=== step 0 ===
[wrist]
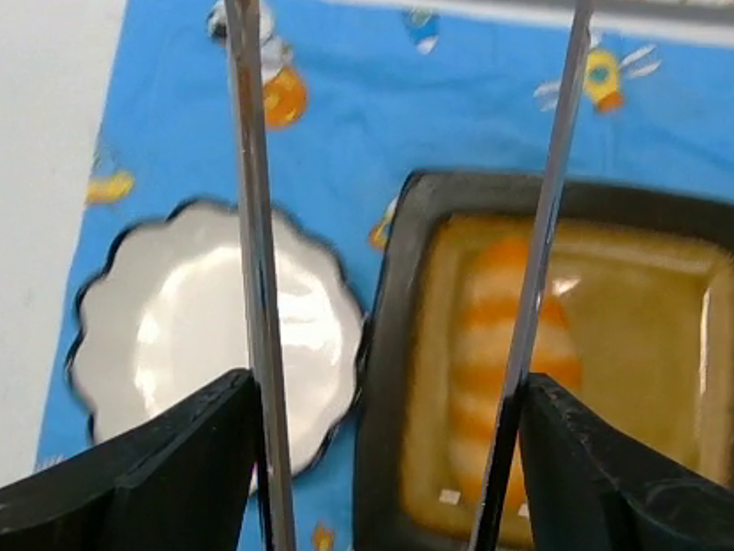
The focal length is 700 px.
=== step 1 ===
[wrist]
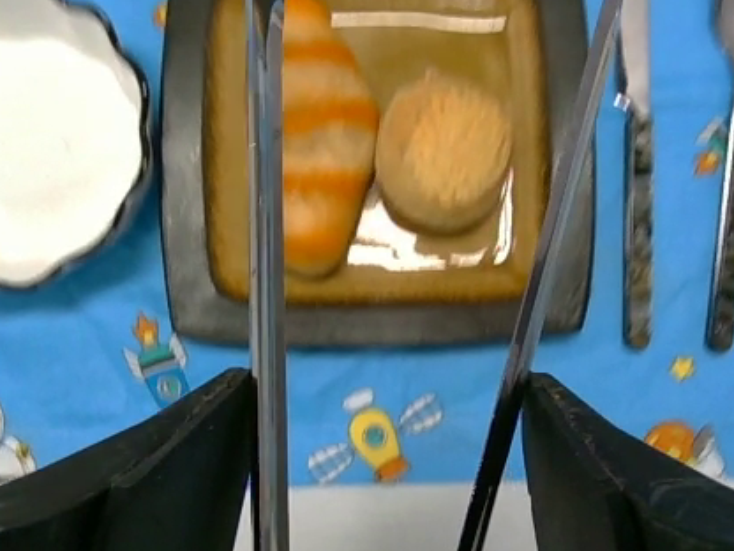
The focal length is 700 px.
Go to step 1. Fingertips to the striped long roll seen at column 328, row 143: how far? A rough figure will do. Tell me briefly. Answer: 18 cm from the fingertips.
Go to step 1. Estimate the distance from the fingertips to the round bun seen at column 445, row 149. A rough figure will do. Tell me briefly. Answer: 18 cm.
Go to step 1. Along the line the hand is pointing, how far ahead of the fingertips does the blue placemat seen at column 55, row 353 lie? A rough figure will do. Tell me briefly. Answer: Close to 11 cm.
